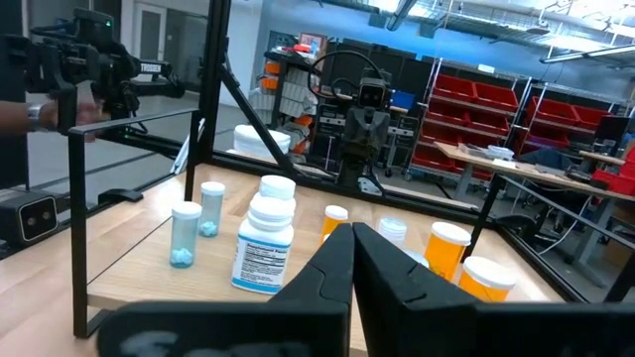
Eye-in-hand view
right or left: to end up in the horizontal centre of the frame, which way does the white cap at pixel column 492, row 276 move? left
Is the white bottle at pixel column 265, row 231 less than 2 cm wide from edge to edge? No
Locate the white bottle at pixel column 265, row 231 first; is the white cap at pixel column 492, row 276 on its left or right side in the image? right
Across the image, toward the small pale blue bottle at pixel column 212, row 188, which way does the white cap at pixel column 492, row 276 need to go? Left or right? left
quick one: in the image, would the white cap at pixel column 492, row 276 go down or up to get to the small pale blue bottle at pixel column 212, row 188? up
